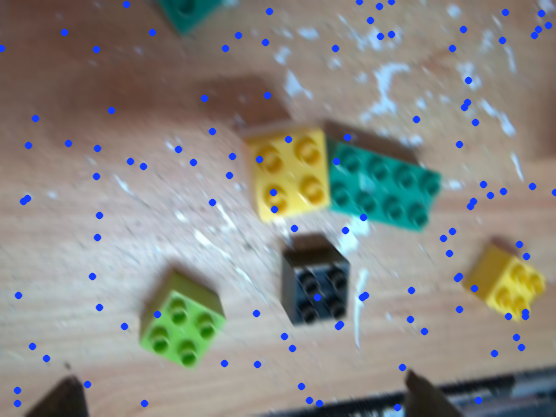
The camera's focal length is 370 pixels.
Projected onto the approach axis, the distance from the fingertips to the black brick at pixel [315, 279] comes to 88 millimeters.
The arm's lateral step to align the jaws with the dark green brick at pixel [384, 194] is 73 millimeters right.
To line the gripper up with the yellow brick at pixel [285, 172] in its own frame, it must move 24 millimeters up.
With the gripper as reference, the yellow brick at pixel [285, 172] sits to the right.
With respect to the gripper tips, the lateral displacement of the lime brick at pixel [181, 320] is 28 millimeters left.
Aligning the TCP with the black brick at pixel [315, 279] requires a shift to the right.
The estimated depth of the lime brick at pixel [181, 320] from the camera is 180 millimeters.
